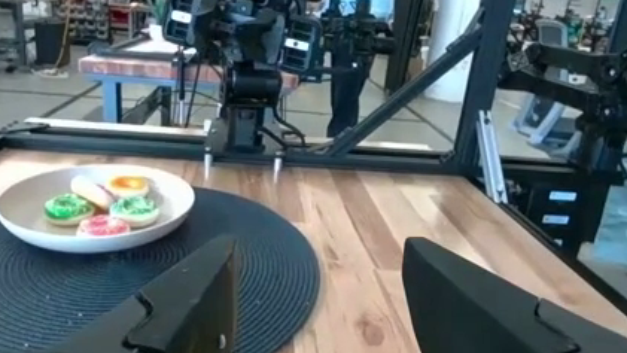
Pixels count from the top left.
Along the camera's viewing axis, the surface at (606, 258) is 9.3 feet out.
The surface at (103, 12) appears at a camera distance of 14.5 feet.
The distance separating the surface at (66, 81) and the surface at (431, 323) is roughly 16.9 feet.
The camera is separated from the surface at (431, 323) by 0.3 feet.
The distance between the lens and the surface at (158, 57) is 6.0 feet.
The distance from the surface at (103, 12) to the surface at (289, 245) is 15.3 feet.
